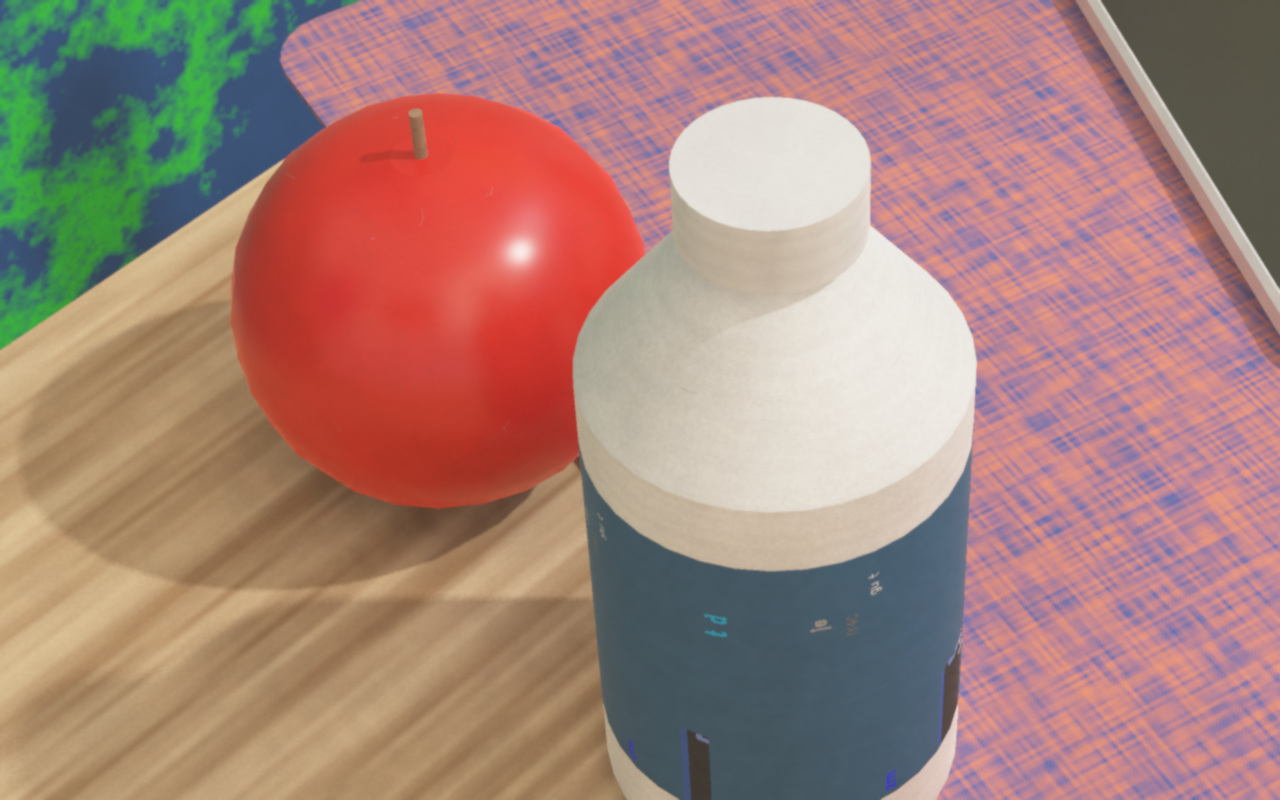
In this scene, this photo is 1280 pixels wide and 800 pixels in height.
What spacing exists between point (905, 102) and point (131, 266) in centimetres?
17.8

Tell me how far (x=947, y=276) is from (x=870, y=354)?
176mm

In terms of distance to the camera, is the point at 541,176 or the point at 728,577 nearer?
the point at 728,577

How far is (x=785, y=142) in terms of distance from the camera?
1.383 feet

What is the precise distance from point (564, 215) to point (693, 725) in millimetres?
103

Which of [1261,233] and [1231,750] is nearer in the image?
[1231,750]

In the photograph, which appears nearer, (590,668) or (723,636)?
(723,636)

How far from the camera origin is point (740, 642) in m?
0.45

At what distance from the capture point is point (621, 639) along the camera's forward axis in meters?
0.47

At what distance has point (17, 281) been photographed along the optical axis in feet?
3.01

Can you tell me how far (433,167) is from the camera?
1.698 feet

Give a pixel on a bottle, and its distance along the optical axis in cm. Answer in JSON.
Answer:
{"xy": [776, 480], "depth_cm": 42.6}

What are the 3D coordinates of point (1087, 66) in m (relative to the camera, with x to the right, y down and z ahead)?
(0.103, -0.077, 0.645)

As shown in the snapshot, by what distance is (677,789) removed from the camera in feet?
1.60

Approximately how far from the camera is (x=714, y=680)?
460 mm

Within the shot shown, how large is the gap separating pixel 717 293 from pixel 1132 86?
0.24 meters

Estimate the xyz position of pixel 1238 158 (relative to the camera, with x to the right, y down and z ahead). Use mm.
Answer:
(130, -52, 608)

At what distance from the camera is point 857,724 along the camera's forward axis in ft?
1.54
